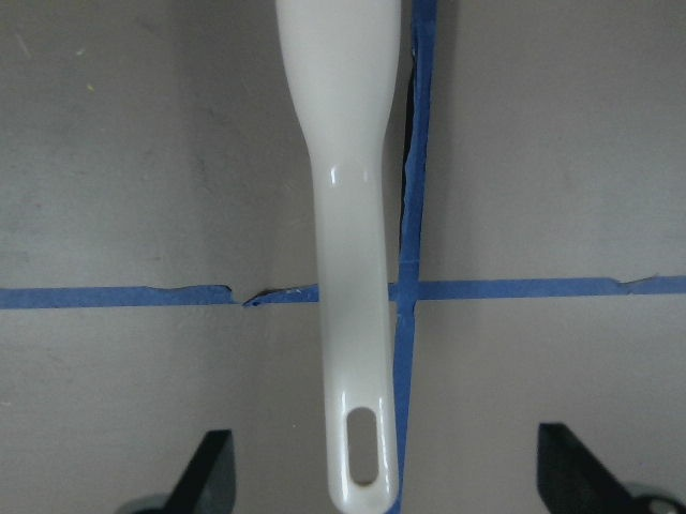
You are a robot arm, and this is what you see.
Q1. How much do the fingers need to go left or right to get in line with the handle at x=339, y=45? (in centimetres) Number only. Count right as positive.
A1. -1.4

